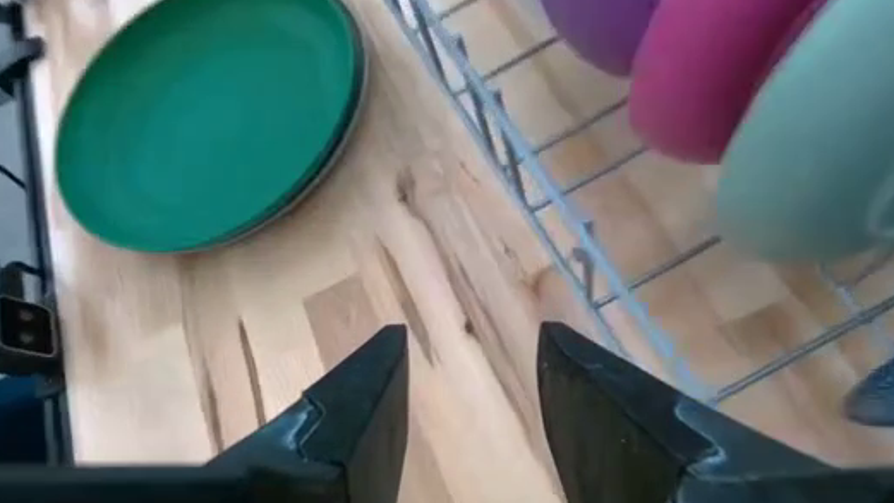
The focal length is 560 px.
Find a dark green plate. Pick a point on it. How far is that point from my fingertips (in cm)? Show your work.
Where the fingertips would meet: pixel (486, 349), depth ~ 10.9 cm
Dark green plate: pixel (217, 91), depth ~ 45.8 cm
Ahead = object depth - fingertip depth = 45.8 - 10.9 = 34.9 cm
Right of the fingertips ~ -18.7 cm
Down from the fingertips ~ -15.1 cm
Distance = sqrt(ahead**2 + right**2 + down**2) = sqrt(34.9**2 + (-18.7)**2 + (-15.1)**2) = 42.4 cm
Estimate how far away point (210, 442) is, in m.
0.35
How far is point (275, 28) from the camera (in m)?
0.46
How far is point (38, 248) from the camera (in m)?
0.46
